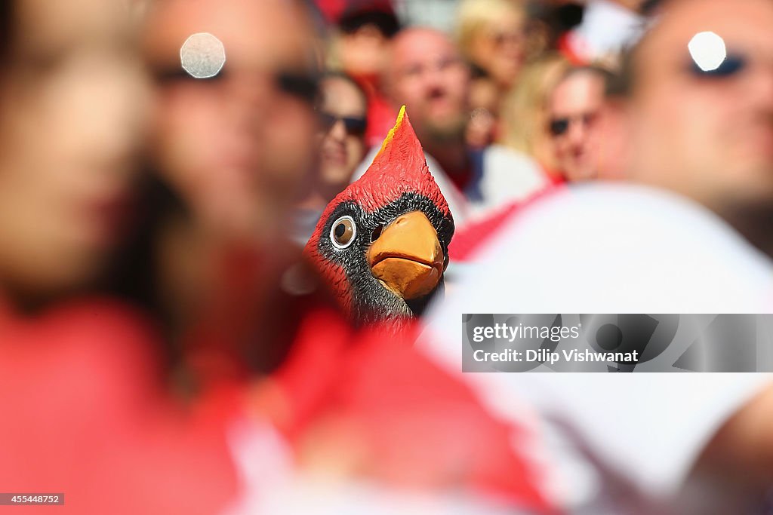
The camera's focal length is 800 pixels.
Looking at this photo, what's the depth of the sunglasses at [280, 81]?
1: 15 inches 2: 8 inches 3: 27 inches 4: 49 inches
3
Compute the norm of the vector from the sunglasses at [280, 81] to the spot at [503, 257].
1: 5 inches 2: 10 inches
2
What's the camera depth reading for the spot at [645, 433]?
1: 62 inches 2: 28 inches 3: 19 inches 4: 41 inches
2
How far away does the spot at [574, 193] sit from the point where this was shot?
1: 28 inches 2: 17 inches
1
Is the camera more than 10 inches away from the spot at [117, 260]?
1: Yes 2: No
1
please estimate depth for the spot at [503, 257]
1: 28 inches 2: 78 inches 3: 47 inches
1
